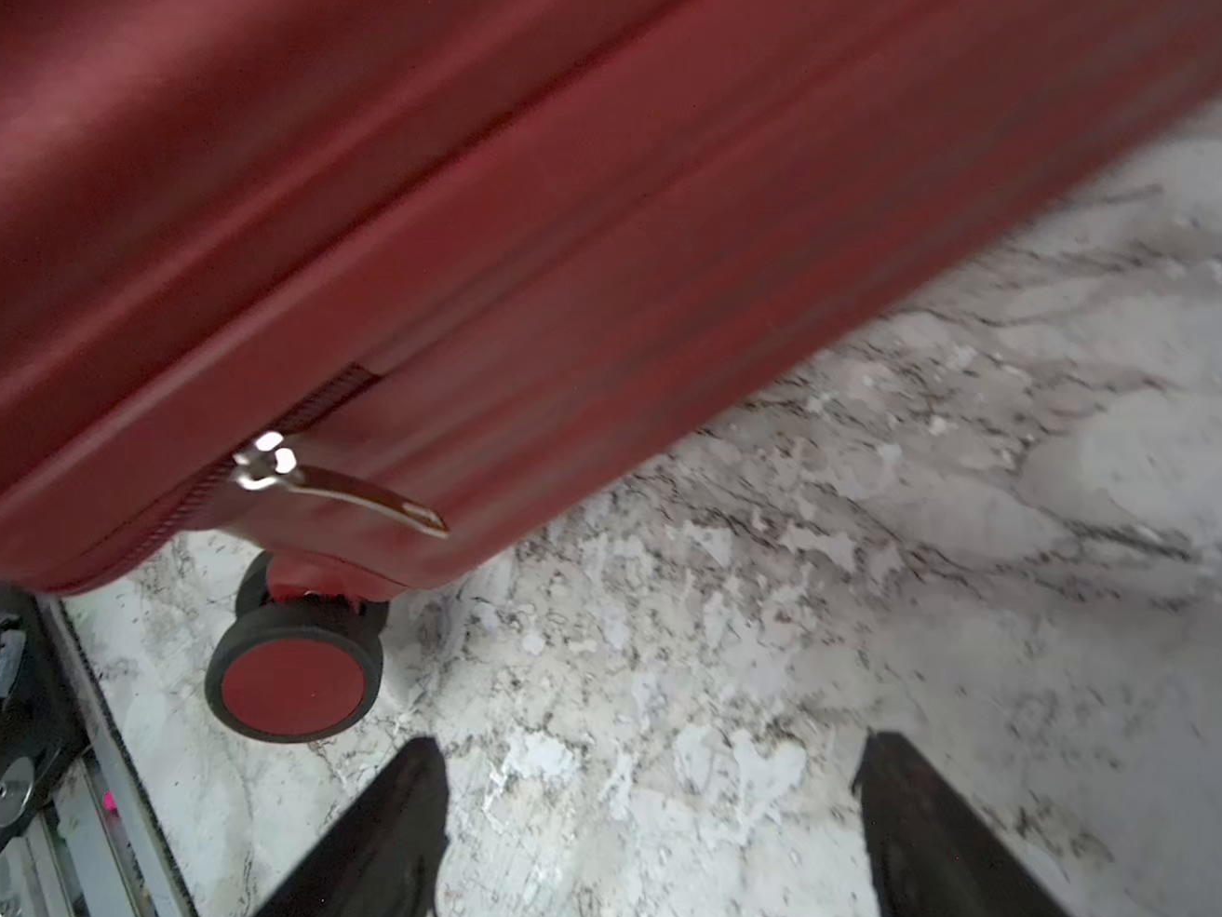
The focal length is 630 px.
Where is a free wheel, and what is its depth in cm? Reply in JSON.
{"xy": [296, 673], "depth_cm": 19.4}
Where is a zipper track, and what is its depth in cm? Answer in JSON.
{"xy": [163, 530], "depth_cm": 12.1}
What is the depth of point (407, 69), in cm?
8.4
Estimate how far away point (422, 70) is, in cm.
8.4
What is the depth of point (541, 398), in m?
0.15
